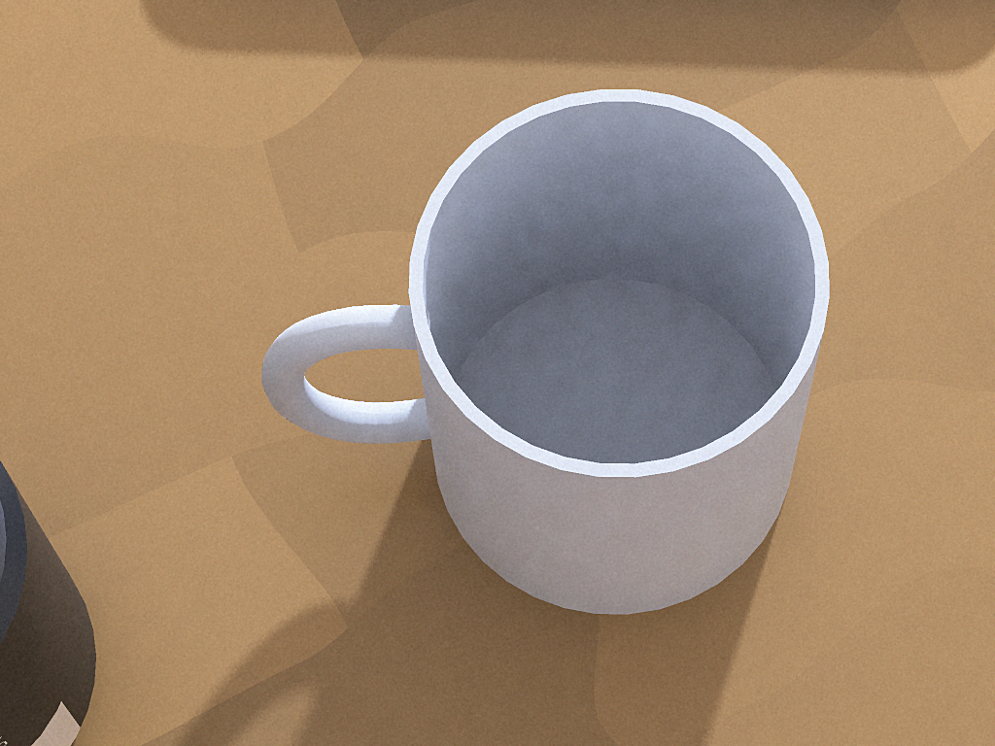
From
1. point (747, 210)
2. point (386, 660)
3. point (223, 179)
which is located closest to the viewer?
point (747, 210)

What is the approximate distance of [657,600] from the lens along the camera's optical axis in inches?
26.42

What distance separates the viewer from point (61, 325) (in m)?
0.71

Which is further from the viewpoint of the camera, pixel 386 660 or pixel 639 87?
pixel 639 87

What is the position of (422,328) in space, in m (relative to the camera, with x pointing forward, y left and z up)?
(0.593, 0.016, 0.009)

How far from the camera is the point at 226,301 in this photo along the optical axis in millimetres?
711

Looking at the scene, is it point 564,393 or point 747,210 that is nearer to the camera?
point 747,210

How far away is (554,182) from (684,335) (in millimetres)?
74

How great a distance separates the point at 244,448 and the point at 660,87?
5.73 inches

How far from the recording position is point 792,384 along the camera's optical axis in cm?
58.6

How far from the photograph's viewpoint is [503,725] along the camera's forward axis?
0.67 meters

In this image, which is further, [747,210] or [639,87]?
[639,87]

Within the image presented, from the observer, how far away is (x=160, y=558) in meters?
0.69

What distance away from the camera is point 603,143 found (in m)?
0.63

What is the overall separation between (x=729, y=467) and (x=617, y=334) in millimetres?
112

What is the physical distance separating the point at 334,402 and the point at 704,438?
0.10 metres

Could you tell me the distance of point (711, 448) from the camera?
1.907 feet

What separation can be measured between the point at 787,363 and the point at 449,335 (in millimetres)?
81

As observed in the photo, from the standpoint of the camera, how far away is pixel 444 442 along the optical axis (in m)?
0.63

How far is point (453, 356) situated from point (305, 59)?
0.10 m

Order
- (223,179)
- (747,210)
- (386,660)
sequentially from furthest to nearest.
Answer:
(223,179), (386,660), (747,210)

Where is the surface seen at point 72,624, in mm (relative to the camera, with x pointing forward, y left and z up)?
(641, 98, -58)

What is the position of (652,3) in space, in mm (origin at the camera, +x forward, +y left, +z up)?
(738, -41, 98)
